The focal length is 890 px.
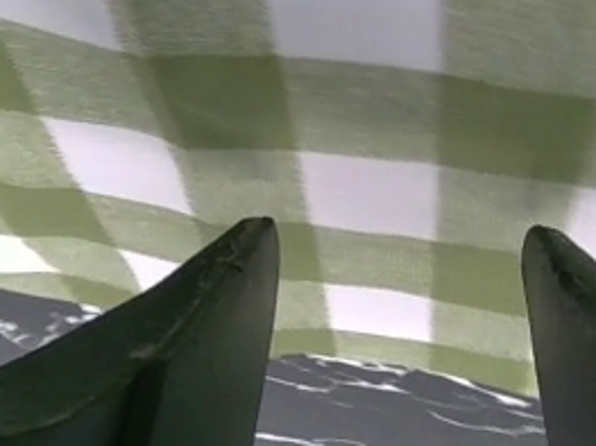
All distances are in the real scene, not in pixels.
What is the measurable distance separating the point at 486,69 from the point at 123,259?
119 mm

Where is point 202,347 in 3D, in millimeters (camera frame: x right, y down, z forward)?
(-10, 13, 100)

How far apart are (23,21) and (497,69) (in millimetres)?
75

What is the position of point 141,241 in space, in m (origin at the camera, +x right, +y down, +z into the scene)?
(-0.034, 0.004, 0.205)

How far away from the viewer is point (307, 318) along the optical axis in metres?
0.217

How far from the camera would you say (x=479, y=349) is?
207 millimetres

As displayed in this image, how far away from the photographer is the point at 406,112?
13.6cm

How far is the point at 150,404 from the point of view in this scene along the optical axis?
81 millimetres

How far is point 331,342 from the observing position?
0.743 feet

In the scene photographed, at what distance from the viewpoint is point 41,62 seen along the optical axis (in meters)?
0.152

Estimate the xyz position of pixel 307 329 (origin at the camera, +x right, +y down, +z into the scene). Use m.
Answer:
(0.003, 0.026, 0.223)

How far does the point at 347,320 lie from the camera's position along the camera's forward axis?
212 mm

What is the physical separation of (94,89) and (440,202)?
0.063 m

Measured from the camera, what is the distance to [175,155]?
0.549 feet

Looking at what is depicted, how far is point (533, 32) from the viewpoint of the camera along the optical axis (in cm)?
11.4
